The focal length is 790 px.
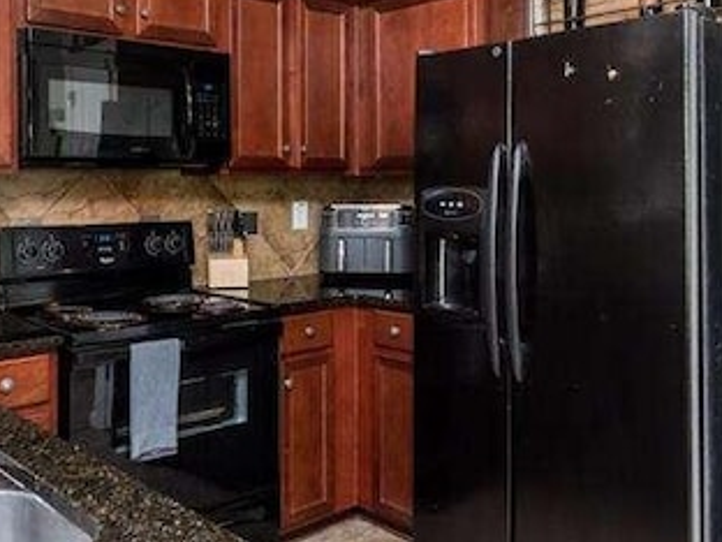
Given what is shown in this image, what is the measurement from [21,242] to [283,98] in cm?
115

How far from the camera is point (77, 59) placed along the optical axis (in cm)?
248

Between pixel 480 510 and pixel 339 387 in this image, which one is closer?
pixel 480 510

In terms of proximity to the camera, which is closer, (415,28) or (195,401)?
(195,401)

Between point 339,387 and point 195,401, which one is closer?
point 195,401

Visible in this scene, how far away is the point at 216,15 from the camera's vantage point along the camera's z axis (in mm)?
2867

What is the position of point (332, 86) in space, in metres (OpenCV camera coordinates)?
(-0.13, -0.79, 3.31)

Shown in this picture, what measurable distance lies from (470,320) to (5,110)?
160 cm

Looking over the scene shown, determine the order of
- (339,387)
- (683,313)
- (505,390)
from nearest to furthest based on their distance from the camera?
(683,313), (505,390), (339,387)

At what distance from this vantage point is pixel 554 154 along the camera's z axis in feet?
7.31

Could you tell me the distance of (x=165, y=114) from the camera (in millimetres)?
2741

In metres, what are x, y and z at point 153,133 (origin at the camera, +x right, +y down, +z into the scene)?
(-0.73, -0.49, 2.72)

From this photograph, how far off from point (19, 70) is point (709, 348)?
2.14 metres

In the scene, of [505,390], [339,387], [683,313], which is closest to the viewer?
[683,313]

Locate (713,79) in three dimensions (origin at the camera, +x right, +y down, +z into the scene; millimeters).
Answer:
(909, -497, 2042)

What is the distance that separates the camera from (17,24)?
238cm

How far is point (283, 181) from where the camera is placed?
3590 millimetres

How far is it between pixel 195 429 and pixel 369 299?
0.82 meters

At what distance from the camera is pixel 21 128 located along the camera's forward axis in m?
2.40

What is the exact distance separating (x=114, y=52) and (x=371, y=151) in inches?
48.0

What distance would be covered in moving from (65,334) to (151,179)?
3.26ft

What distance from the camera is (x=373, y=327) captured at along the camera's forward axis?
3.05m

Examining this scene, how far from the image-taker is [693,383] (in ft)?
6.66
